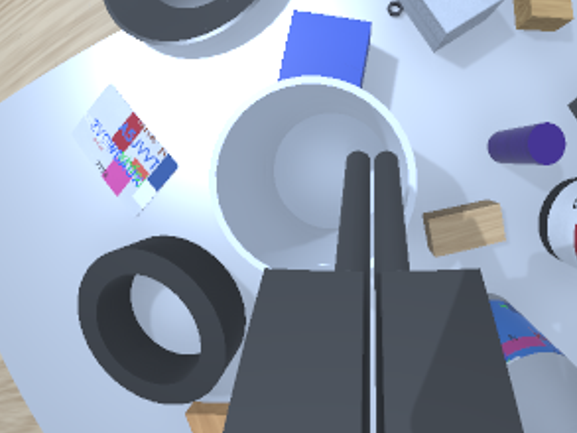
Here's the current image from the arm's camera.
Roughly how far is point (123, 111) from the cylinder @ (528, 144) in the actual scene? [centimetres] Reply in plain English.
Point (123, 111) and the cylinder @ (528, 144) sit about 26.8 cm from each other.
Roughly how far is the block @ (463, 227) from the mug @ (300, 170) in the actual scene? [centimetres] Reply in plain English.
The block @ (463, 227) and the mug @ (300, 170) sit about 10.8 cm from each other.
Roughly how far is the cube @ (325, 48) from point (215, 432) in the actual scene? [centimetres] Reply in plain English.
The cube @ (325, 48) and point (215, 432) sit about 28.0 cm from each other.
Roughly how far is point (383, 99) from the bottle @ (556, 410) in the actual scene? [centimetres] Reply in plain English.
Point (383, 99) and the bottle @ (556, 410) sit about 20.5 cm from each other.
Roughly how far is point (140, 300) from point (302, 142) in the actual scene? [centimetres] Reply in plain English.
Point (140, 300) and point (302, 142) sit about 17.2 cm from each other.
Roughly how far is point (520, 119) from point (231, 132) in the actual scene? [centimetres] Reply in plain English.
Point (520, 119) and point (231, 132) sit about 19.5 cm from each other.
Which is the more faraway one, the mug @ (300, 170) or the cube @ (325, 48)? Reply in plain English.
Between the mug @ (300, 170) and the cube @ (325, 48), the object deeper in the scene is the mug.
